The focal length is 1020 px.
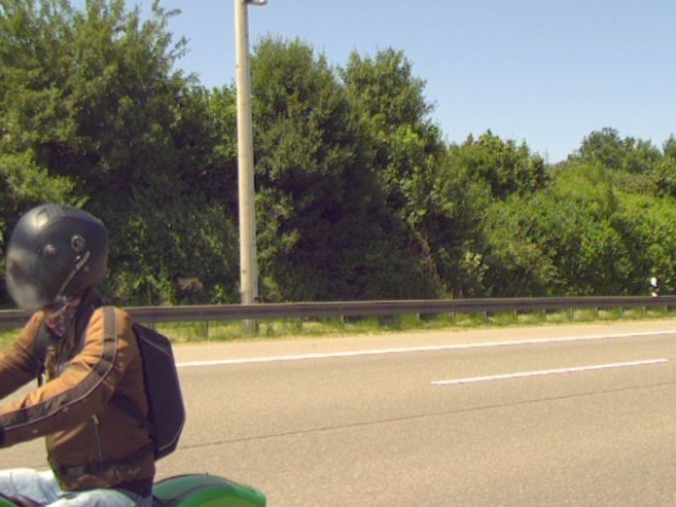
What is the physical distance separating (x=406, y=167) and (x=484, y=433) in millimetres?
27720

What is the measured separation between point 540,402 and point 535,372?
342cm

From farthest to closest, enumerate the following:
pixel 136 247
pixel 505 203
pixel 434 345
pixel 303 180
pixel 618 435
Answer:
pixel 505 203 > pixel 303 180 > pixel 136 247 > pixel 434 345 > pixel 618 435

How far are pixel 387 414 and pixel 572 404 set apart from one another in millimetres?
2290

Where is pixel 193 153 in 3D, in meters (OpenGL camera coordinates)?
(-4.25, 2.83, -29.73)

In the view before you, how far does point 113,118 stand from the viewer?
26.8 metres

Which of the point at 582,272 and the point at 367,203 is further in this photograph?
the point at 582,272

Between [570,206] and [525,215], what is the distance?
285cm

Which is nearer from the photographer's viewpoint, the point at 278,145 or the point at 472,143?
the point at 278,145

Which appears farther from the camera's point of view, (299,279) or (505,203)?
(505,203)

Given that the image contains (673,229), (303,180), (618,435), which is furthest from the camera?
(673,229)

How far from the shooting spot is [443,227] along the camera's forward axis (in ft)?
120

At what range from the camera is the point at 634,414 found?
35.0ft

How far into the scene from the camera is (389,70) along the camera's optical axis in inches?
1476

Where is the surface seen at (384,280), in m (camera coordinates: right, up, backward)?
(1.39, -0.82, -32.25)

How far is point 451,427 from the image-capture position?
9.59m

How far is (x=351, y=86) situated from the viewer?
38074 mm

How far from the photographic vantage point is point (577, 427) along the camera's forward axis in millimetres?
9960

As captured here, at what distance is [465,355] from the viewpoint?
17.4 meters

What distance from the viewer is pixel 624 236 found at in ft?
139

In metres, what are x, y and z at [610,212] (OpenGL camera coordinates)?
(11.07, 1.61, -43.22)

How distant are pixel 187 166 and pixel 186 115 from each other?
2042mm

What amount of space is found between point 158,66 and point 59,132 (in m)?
4.90
